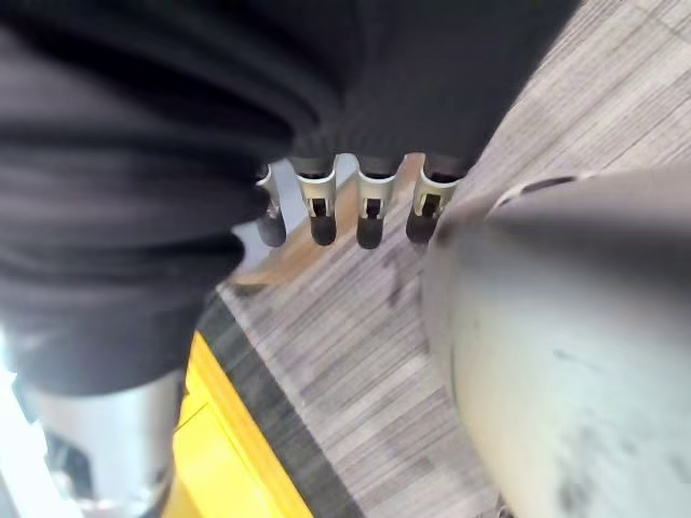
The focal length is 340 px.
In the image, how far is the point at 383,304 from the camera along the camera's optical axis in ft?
2.09

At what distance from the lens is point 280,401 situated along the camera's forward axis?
75.6 centimetres

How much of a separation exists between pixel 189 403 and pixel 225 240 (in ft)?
2.01

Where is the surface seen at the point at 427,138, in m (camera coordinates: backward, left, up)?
(-0.090, -0.026, 0.036)

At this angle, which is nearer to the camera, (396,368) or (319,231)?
(319,231)

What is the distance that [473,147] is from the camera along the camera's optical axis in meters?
0.10

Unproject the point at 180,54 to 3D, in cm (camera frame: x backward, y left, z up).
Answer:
(-4.8, 2.1, 3.1)

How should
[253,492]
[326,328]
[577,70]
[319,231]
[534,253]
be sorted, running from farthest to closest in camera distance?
1. [326,328]
2. [253,492]
3. [577,70]
4. [319,231]
5. [534,253]

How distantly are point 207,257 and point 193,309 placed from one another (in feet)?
0.04

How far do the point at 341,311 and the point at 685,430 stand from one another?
1.993 ft

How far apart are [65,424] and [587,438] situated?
4.70 inches

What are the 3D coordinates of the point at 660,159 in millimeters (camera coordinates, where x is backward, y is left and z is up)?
(-455, -447, 159)

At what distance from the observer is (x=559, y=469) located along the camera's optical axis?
96 millimetres

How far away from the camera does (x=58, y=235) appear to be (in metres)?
0.05

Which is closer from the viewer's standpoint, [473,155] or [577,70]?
[473,155]

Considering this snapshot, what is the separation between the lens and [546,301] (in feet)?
0.34

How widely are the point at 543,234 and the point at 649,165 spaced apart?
0.52 metres

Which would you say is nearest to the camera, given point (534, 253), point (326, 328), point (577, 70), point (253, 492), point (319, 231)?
point (534, 253)

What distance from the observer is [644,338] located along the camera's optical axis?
0.256ft

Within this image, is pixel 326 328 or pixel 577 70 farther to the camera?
pixel 326 328

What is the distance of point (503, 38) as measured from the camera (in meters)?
0.06

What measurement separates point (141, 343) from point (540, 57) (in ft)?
0.31

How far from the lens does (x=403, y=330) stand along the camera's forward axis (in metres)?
0.63
